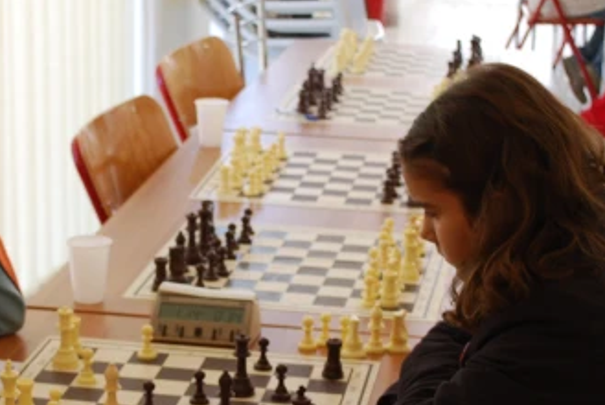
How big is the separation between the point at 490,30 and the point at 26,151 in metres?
5.99

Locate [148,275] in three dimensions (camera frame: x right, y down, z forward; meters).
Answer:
(-0.28, 0.13, 2.61)

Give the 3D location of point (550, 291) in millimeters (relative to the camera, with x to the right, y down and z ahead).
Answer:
(281, 102, 1662)

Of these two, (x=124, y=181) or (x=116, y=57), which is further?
(x=116, y=57)

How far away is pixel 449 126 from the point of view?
1731 millimetres

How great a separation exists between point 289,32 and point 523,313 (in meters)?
5.47

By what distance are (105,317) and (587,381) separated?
3.26 ft

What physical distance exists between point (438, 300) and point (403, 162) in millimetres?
800

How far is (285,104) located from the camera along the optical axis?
4.13 m

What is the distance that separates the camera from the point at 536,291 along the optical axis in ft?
5.48

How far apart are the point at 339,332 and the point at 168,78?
2.01 meters

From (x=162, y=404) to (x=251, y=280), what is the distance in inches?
24.5

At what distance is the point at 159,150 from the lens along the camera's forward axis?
358 cm

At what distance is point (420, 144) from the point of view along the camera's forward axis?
1747 mm

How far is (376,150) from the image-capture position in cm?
364

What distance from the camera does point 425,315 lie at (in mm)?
2445

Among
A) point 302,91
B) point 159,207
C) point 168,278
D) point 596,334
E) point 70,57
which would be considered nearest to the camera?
point 596,334

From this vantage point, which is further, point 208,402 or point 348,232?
point 348,232

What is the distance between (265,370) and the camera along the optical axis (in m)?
2.17

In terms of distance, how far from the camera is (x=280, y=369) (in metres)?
2.06

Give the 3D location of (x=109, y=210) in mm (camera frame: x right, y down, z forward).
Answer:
(-445, 18, 3306)

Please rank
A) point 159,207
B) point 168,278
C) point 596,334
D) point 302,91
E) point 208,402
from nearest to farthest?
point 596,334, point 208,402, point 168,278, point 159,207, point 302,91

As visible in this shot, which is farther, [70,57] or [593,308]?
[70,57]
